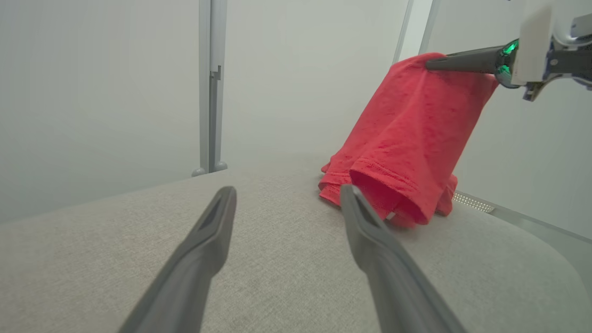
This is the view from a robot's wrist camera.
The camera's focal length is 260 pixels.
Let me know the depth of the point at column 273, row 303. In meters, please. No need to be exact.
Around 0.19 meters

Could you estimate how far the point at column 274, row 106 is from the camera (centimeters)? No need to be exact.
Around 82 centimeters

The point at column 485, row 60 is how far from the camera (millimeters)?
Around 271 millimeters

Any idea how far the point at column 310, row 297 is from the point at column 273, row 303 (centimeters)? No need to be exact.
Around 3 centimeters

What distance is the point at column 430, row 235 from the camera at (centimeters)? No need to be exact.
Around 34 centimeters

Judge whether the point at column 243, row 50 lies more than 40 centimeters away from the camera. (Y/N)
Y

